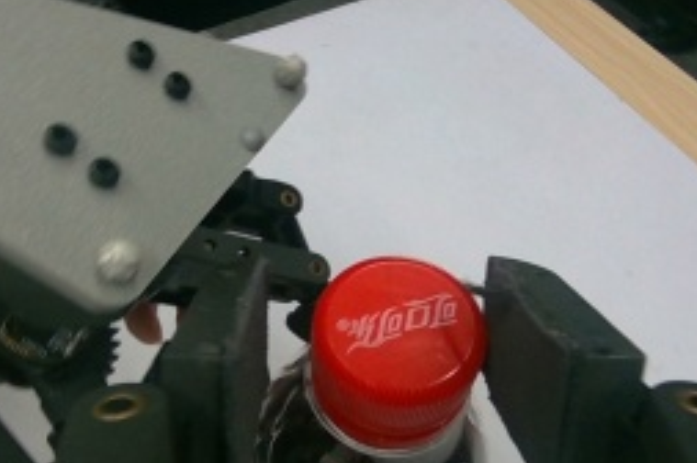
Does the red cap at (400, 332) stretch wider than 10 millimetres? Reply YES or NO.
YES
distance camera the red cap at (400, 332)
8.6 centimetres
